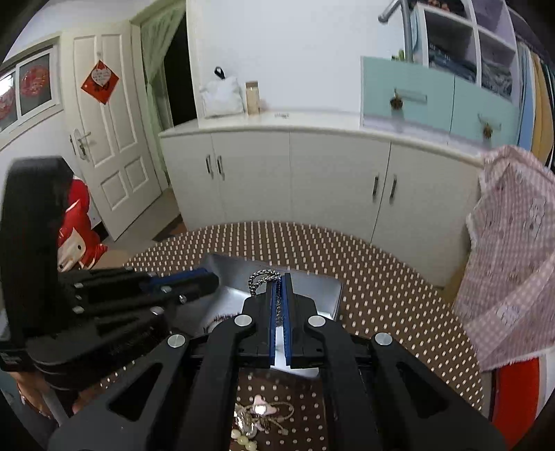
point column 167, row 241 depth value (inches) ... 13
point column 374, row 132 depth (from camera) (inches) ... 25
greater camera distance (point column 252, row 98, point column 378, row 114) ... point column 252, row 98
point column 418, row 144 depth (from camera) (inches) ... 23
viewer distance to point column 228, row 247 (inches) ... 13
point column 317, row 44 depth (from camera) (inches) ... 32
point column 317, row 44 distance from point column 252, row 98 (inches) ... 19
